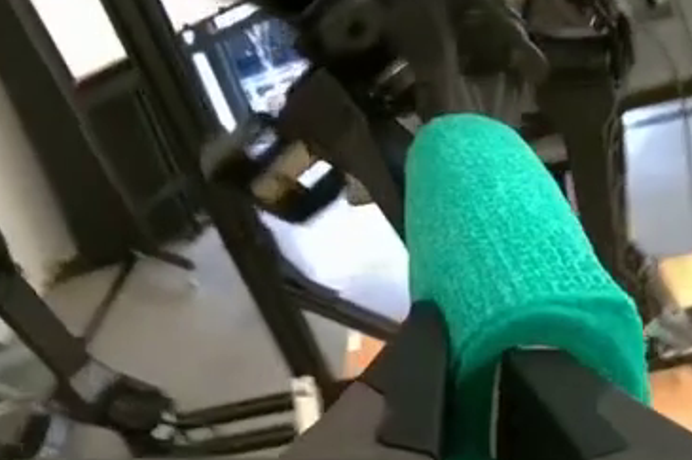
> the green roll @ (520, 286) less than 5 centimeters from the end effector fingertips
yes
